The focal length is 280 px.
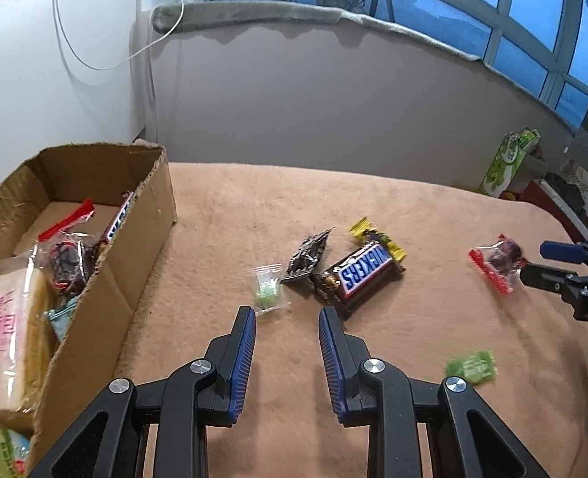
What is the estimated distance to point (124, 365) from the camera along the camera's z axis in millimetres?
127

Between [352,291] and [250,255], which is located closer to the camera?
[352,291]

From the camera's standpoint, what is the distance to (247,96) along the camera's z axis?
595mm

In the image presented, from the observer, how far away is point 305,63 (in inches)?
21.42

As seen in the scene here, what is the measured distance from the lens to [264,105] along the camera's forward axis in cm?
61.4

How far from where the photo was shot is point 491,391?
0.454 feet

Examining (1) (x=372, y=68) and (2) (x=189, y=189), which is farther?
(1) (x=372, y=68)

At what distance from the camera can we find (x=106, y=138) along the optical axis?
429 mm

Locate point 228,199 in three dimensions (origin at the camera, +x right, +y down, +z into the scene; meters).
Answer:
(-0.057, -0.035, 0.236)

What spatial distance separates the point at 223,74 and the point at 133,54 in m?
0.23

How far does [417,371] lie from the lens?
0.15 m

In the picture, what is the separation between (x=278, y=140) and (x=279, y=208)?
0.51 metres

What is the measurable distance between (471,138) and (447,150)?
0.10 metres

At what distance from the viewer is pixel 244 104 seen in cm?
60.8

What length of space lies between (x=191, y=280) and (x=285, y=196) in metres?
0.12

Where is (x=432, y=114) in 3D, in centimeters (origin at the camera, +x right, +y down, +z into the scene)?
(38.8, -35.0, 64.2)

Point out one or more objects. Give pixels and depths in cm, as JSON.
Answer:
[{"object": "yellow wrapper", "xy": [376, 238], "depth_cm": 21.1}, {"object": "black wrapper", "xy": [308, 253], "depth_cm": 18.4}, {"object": "green packet", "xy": [473, 364], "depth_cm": 15.1}, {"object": "cardboard box", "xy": [145, 233], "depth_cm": 15.3}]
